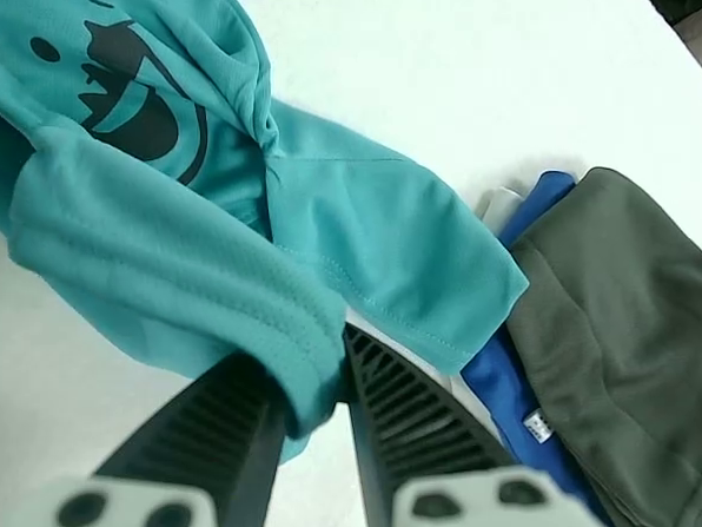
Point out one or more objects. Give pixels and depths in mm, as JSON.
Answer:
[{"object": "teal shirt", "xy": [153, 235], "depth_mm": 119}]

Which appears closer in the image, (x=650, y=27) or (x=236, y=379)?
(x=236, y=379)

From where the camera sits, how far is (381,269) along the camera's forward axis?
0.747 ft

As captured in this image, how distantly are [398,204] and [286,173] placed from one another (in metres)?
0.050

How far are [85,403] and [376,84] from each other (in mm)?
202

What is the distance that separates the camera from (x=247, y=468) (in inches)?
3.52

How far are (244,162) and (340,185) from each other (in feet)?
0.137

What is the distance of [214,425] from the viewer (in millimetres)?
95

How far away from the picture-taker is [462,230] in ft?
0.742

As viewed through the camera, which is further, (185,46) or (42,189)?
(185,46)

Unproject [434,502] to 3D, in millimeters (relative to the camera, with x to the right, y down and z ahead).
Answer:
(12, 34, 75)

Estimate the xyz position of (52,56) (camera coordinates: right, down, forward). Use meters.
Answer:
(-0.107, -0.074, 0.189)

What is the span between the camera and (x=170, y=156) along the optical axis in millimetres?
206

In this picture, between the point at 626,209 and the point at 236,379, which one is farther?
the point at 626,209

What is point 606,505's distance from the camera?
24.0 centimetres

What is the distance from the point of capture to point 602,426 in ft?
0.789

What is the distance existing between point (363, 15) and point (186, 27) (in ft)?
0.355

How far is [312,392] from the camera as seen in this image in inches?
4.60
